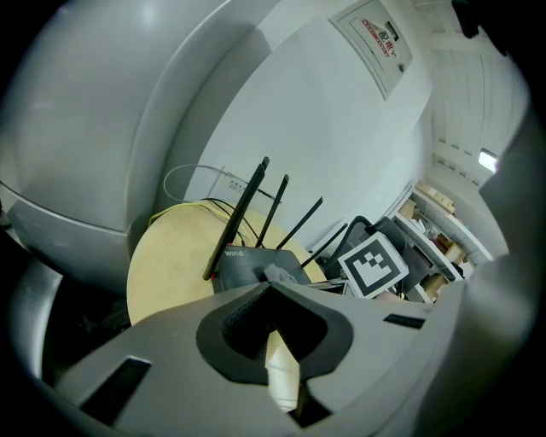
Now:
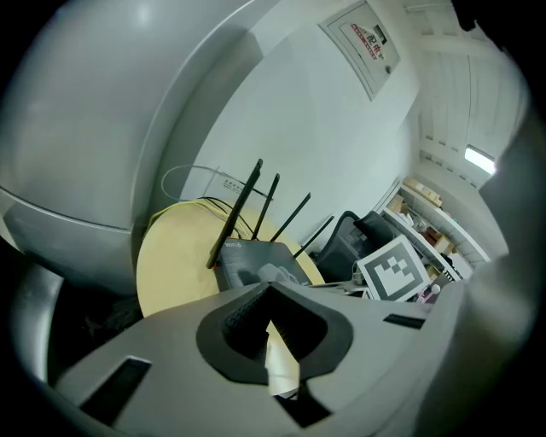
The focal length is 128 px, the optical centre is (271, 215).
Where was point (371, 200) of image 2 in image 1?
[383, 204]
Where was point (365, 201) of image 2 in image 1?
[376, 205]
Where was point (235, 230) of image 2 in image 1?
[238, 234]
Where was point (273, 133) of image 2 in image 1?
[282, 132]
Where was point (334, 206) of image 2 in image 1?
[345, 210]
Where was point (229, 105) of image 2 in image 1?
[235, 102]
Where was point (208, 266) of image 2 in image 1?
[205, 277]
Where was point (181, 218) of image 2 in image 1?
[180, 220]
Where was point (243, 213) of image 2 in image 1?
[248, 216]
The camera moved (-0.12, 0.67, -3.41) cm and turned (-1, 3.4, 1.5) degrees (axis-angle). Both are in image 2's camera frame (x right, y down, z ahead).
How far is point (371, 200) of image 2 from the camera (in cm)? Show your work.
Same point in image 1: (383, 204)
Lens distortion: too large to triangulate
Depth by eye ≈ 127.0 cm
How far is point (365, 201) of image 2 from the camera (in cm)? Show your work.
Same point in image 1: (376, 205)
Lens distortion: too large to triangulate
Depth by eye ≈ 116.7 cm
